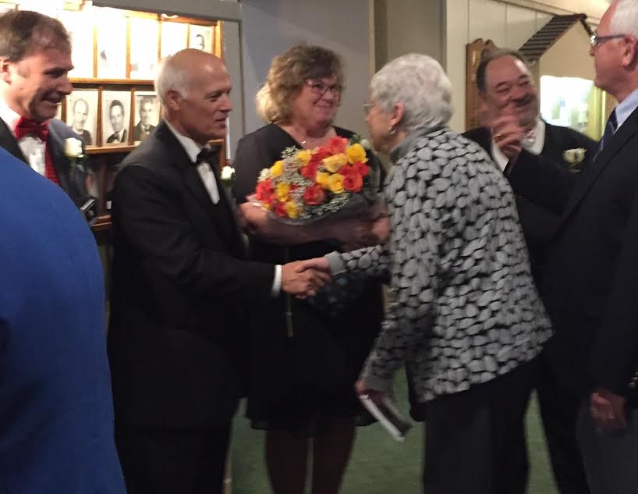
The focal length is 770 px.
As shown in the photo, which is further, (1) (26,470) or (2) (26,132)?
(2) (26,132)

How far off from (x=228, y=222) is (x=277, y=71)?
2.45 feet

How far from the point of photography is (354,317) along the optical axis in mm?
2766

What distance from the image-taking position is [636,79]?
6.57 ft

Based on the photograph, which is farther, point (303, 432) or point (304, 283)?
point (303, 432)

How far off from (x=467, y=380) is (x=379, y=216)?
60 cm

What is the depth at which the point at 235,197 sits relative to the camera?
2.81 meters

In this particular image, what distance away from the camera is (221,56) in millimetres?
4184

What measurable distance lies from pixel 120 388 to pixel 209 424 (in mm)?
281

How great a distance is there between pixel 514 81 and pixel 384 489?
183cm

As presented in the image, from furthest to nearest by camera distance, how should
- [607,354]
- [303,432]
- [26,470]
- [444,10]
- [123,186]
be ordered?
1. [444,10]
2. [303,432]
3. [123,186]
4. [607,354]
5. [26,470]

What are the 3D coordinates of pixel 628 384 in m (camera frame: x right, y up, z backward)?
(0.72, -0.32, -1.80)

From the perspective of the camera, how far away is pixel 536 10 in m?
7.89

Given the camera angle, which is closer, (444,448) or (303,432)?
(444,448)

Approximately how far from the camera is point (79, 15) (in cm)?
377

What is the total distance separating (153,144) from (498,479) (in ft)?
4.59

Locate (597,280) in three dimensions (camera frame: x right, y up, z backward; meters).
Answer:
(0.72, -0.09, -1.99)

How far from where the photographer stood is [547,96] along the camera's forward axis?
26.7 ft

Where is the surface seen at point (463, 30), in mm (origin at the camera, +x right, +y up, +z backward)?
(1234, 1849, -6578)

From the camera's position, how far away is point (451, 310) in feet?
6.84

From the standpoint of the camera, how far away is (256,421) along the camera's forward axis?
2768mm

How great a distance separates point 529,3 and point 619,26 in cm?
615

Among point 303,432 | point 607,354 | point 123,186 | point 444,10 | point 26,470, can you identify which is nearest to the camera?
point 26,470
